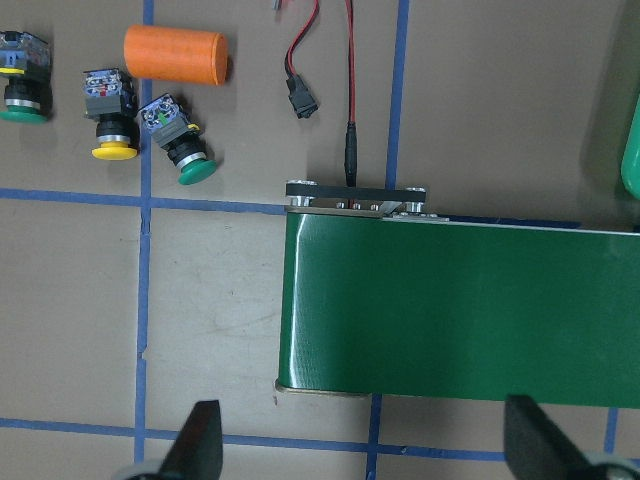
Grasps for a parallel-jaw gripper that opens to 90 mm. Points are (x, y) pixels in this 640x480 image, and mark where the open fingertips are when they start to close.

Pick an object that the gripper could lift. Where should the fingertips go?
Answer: [[179, 96], [184, 23]]

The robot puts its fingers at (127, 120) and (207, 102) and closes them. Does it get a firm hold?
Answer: No

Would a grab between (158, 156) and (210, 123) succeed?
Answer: Yes

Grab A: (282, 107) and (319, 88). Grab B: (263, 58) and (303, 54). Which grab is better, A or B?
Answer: A

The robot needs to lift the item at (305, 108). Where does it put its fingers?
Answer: [[280, 107], [319, 87]]

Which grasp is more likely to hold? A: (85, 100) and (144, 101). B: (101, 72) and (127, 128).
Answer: A

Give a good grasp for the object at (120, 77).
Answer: [[80, 120], [148, 105]]

